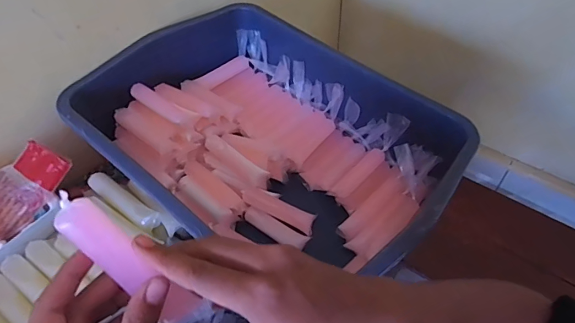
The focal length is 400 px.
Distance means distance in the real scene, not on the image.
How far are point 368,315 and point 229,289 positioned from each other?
9.8cm

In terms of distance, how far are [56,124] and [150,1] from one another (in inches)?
9.04

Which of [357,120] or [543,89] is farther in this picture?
[543,89]

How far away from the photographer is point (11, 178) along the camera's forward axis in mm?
517

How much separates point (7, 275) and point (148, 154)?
223mm

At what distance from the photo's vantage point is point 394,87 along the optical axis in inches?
22.39

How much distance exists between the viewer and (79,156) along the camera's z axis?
0.588 meters

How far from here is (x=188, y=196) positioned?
578mm

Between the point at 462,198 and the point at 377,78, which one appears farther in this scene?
the point at 462,198

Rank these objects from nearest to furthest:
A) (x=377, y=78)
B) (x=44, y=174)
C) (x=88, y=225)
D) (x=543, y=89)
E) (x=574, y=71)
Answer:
(x=88, y=225), (x=44, y=174), (x=377, y=78), (x=574, y=71), (x=543, y=89)

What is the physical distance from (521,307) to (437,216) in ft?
0.378

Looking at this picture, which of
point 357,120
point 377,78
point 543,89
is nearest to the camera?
point 377,78

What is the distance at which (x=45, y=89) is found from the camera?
0.552m

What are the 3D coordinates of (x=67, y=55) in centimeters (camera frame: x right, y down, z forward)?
(-29.1, -14.1, 56.0)

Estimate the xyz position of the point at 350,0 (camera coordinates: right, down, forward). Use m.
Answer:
(0.174, -0.436, 1.091)

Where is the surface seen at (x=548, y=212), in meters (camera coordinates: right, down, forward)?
(0.697, 0.136, 1.014)

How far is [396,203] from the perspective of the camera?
560mm

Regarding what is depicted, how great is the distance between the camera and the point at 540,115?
1000 mm

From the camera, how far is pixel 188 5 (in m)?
0.683

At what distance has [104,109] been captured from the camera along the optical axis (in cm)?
60.4

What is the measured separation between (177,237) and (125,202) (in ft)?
0.274

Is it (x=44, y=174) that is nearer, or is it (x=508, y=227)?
(x=44, y=174)

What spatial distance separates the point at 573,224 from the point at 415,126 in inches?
28.88
